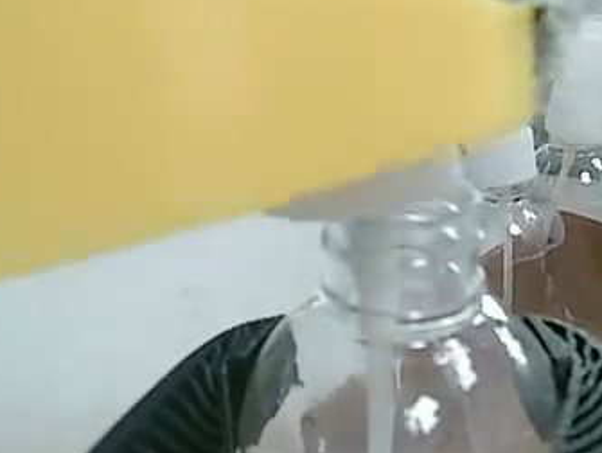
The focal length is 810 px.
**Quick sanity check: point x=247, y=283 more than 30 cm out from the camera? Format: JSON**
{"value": true}

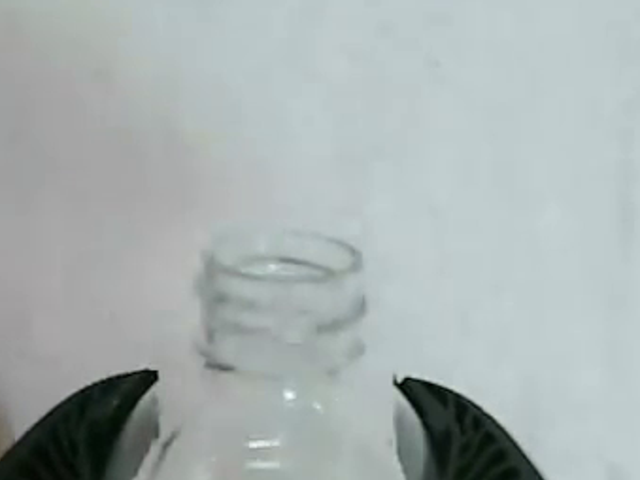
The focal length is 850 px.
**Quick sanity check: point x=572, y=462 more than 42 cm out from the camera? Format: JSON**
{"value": false}

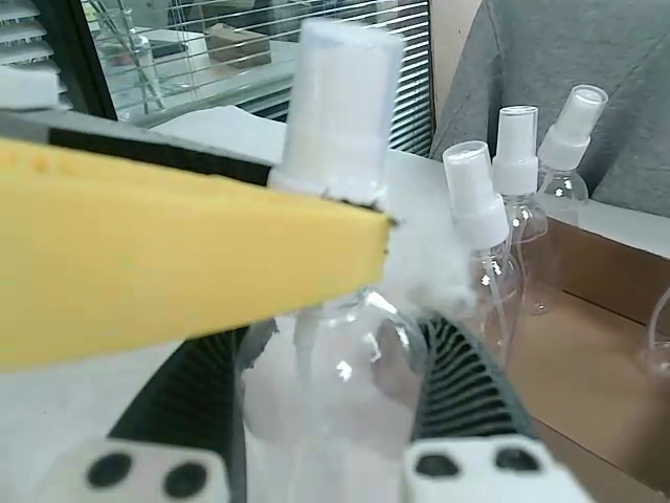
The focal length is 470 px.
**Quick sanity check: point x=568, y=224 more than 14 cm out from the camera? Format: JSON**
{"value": true}

